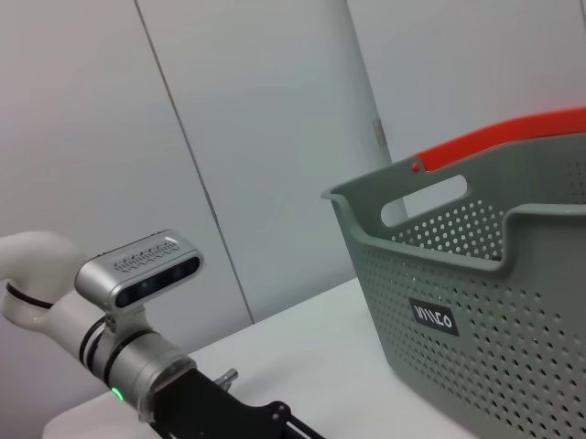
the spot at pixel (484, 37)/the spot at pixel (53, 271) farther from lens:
the spot at pixel (484, 37)
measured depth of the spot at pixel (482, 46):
0.655 m
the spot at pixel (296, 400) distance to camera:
0.579 m
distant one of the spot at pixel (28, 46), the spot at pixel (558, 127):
the spot at pixel (28, 46)
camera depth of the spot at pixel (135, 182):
0.815 m
